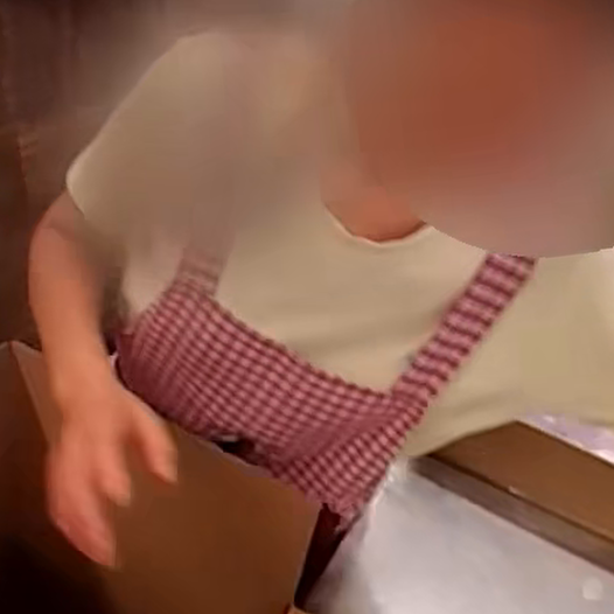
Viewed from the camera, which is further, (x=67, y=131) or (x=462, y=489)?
(x=67, y=131)

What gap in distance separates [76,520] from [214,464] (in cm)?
23.5

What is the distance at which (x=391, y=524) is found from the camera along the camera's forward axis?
3.171ft

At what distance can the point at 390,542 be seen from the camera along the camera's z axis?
0.952 metres

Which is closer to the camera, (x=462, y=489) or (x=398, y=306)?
(x=398, y=306)

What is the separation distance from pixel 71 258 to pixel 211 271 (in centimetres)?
14.9

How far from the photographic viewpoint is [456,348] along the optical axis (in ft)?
2.272

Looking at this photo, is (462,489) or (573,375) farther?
(462,489)

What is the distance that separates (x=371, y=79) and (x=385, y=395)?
0.254 m

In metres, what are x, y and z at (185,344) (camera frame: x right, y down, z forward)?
(-0.101, 0.031, 0.711)

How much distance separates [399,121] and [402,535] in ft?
1.720

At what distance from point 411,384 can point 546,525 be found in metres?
0.392

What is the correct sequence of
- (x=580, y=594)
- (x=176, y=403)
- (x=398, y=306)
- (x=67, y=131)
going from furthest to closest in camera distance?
1. (x=67, y=131)
2. (x=580, y=594)
3. (x=176, y=403)
4. (x=398, y=306)

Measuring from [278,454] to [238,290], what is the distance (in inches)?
7.18

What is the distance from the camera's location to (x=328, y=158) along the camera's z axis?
62.3cm

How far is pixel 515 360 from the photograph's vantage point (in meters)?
0.693

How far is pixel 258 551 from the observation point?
30.91 inches

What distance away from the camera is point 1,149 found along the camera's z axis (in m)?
1.606

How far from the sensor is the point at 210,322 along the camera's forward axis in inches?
27.07

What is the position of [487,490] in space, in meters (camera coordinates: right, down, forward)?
(0.202, 0.208, 1.024)

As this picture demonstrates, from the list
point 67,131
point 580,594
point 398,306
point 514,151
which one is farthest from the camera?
point 67,131

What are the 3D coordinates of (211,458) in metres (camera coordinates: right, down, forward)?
(-0.084, 0.132, 0.757)

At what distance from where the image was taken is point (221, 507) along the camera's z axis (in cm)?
77.2
